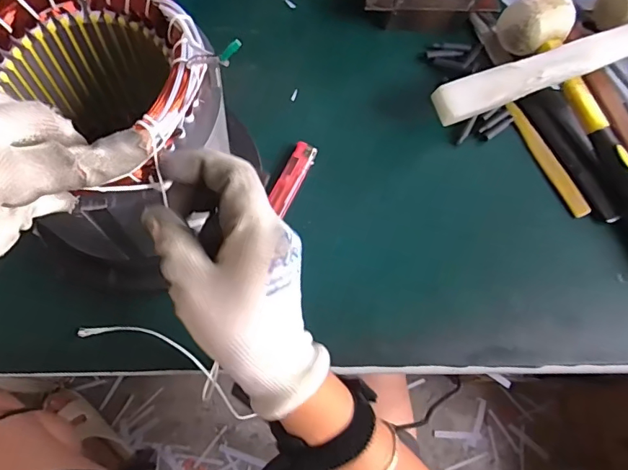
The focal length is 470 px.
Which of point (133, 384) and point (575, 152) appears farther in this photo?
point (133, 384)

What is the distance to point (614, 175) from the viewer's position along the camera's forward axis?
45.2cm

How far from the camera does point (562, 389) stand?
111.7 centimetres

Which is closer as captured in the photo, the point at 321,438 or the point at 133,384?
the point at 321,438

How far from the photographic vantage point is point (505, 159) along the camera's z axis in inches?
18.40

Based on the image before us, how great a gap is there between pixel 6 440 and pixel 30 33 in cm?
56.6

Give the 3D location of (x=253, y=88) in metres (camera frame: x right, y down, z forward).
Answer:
(-0.059, -0.140, 0.454)

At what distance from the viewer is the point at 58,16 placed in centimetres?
28.9

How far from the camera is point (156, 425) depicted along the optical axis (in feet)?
3.412

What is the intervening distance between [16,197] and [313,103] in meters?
0.318

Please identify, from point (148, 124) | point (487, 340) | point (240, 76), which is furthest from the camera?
point (240, 76)

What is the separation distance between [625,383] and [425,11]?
899mm

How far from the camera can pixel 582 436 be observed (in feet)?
3.657

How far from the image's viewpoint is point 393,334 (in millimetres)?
394

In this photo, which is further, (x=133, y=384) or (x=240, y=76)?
(x=133, y=384)

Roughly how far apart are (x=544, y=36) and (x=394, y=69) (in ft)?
0.461

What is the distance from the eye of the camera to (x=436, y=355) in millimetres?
391

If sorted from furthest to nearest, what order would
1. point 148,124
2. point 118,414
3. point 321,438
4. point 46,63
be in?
1. point 118,414
2. point 46,63
3. point 321,438
4. point 148,124

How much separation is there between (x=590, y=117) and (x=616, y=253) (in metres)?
0.128

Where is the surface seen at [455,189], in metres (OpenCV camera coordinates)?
(0.129, -0.041, 0.454)

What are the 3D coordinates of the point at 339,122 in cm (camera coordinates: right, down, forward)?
(2.2, -10.7, 46.1)

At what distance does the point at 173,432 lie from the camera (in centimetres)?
103.9

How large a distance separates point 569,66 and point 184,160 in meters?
0.385
